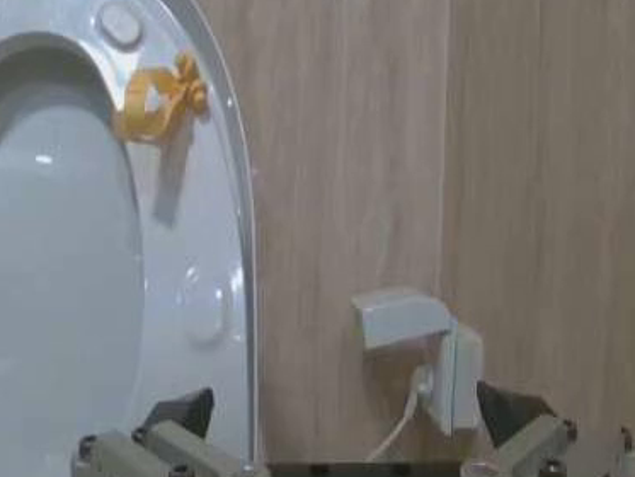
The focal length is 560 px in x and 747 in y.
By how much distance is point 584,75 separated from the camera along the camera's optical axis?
55.5cm

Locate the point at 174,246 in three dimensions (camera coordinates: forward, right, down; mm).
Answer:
(421, -108, 4)

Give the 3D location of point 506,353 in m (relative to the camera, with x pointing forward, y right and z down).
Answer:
(0.679, 0.235, 0.107)

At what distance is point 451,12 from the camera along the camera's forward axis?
0.82 meters

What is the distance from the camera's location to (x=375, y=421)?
0.75 meters

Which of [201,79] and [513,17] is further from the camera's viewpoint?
[513,17]

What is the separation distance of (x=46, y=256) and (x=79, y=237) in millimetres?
29

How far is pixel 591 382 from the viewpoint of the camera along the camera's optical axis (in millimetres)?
515

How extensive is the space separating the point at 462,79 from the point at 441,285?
230 millimetres

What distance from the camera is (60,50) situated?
1.604ft

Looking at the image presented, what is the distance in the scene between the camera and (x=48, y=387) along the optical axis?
465mm

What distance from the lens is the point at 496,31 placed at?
75.9cm

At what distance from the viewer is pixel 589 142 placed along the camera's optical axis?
0.54 m

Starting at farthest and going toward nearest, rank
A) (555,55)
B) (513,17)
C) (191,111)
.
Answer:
(513,17)
(555,55)
(191,111)

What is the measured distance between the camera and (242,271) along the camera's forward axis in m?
0.40

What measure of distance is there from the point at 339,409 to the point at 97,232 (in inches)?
15.11

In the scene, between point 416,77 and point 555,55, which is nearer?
point 555,55

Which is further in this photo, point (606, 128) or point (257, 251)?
point (257, 251)

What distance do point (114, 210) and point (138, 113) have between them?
0.09m

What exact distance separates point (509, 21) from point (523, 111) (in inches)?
4.31

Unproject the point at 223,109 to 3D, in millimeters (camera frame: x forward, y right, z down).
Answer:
(461, -77, -80)

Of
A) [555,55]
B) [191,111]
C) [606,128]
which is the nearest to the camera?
[191,111]

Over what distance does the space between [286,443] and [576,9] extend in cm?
52.2
